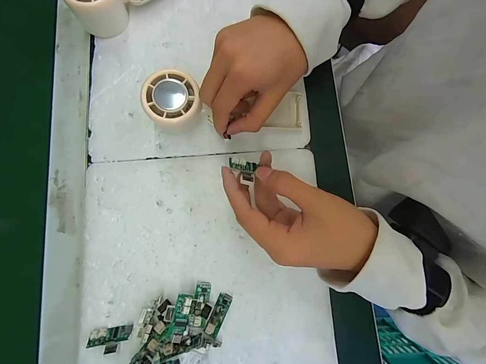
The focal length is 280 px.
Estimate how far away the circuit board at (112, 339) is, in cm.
26.2
